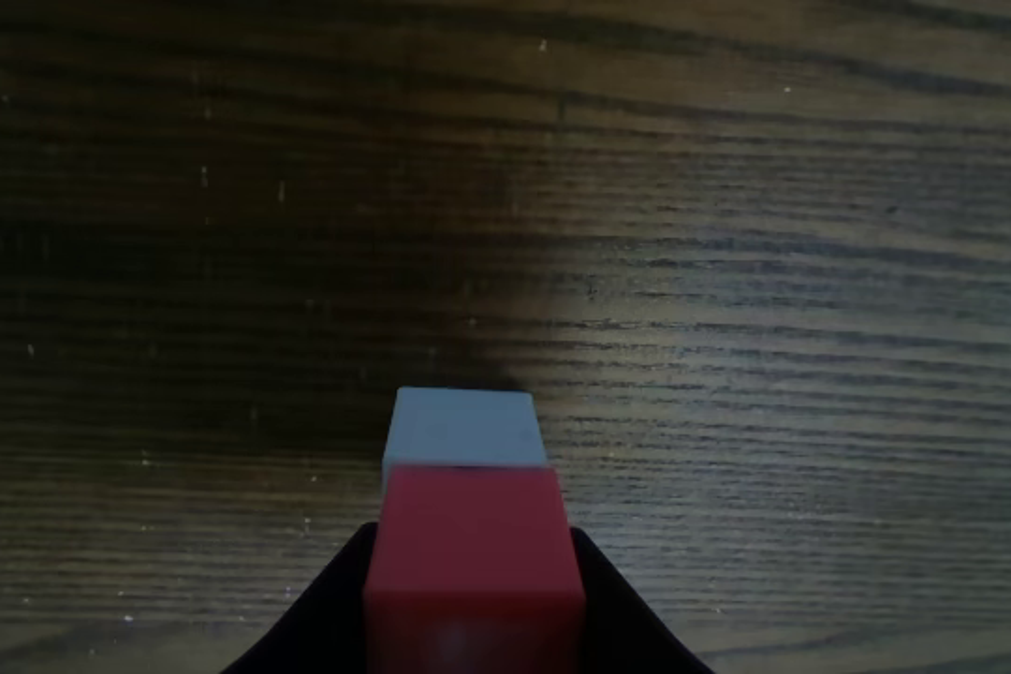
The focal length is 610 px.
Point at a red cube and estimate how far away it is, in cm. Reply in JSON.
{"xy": [474, 596], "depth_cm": 7.1}
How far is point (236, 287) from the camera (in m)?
0.110
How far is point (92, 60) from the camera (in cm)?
9.7
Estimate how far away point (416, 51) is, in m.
0.098
